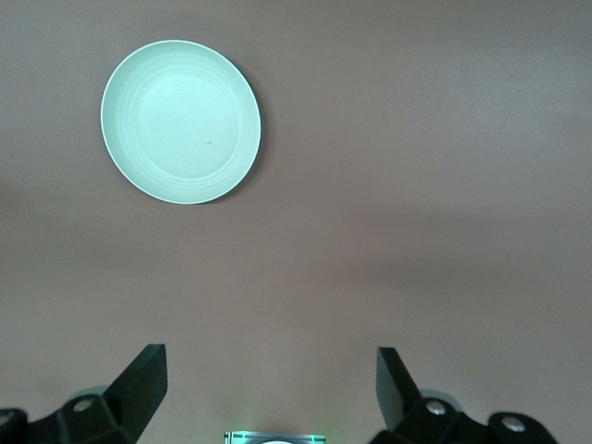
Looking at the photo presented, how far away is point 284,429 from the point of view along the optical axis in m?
0.64

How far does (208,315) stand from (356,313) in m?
0.25

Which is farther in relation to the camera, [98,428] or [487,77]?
[487,77]

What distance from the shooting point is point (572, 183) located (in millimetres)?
537

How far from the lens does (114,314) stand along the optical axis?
0.60 meters

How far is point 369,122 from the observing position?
0.53m

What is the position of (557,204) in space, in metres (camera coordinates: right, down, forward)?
(0.398, -0.028, 0.544)

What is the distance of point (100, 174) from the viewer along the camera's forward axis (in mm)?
546

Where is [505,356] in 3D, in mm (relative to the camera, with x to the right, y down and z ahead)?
(352, 226, 602)

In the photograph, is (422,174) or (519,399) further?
(519,399)

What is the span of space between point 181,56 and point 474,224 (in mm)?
499

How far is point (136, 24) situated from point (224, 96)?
155 millimetres

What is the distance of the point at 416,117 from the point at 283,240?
27.2 centimetres

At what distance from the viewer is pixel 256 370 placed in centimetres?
61.8

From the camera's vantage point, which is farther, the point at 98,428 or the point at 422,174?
the point at 422,174

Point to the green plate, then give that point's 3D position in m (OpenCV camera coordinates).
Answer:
[180,120], at (-0.173, -0.151, 0.524)

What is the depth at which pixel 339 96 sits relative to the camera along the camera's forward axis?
51.8 centimetres

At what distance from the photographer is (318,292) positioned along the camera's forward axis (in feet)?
1.92
